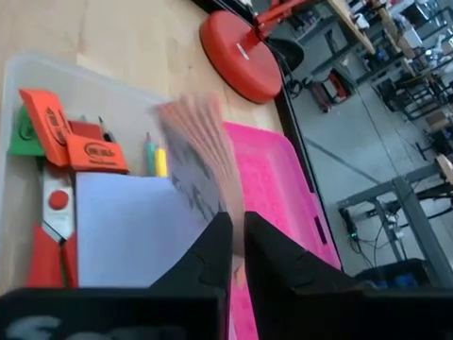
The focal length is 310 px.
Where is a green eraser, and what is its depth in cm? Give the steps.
Location: (26, 146)
Edge pixels: (26, 111), (26, 155)
Size in pixels = 155 − 111 = 44 px
True size ≈ 2.6 cm
Depth = focal length × true size / size in pixels = 310 × 2.6 / 44 = 18.3 cm
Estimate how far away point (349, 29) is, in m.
2.402
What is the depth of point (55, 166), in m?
0.181
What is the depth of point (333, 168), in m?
2.774
